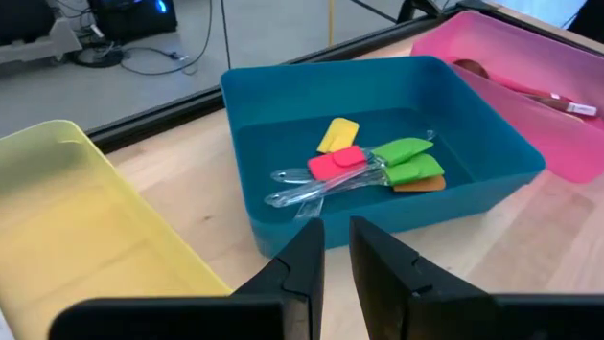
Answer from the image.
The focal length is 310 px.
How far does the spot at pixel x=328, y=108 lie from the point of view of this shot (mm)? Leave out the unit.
366
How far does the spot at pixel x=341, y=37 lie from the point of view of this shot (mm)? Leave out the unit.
2370
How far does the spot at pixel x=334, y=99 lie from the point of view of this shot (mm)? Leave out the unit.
358
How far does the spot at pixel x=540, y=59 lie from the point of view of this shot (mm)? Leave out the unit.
442
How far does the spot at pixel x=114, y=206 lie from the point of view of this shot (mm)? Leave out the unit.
272
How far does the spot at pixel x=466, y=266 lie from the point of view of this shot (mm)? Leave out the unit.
264
